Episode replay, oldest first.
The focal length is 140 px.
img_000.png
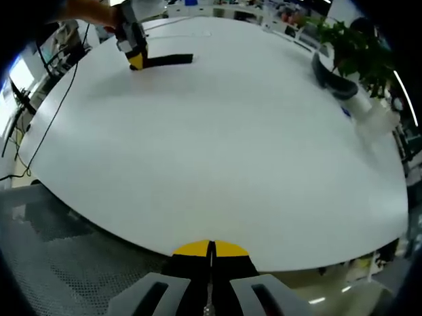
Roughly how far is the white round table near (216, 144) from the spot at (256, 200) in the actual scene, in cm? About 8cm.
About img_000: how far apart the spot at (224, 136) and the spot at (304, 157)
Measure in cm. About 13cm.
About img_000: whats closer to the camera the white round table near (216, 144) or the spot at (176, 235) The spot at (176, 235).
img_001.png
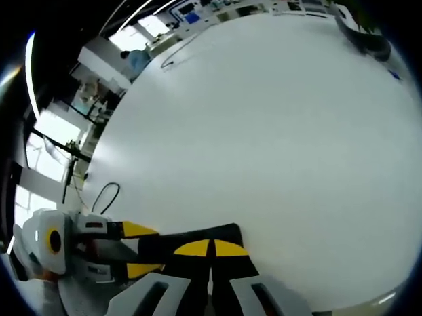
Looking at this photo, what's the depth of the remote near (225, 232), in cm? About 12cm.
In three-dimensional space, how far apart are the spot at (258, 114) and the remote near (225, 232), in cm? About 15cm.
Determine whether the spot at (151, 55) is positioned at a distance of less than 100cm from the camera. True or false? False.
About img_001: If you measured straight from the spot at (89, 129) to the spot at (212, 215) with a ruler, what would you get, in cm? About 210cm.
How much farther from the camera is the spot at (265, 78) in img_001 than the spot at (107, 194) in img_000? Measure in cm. 5cm.
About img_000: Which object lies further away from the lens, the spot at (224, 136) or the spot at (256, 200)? The spot at (224, 136).
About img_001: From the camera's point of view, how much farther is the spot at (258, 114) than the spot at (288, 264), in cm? About 9cm.
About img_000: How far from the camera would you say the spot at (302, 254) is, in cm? About 13cm.
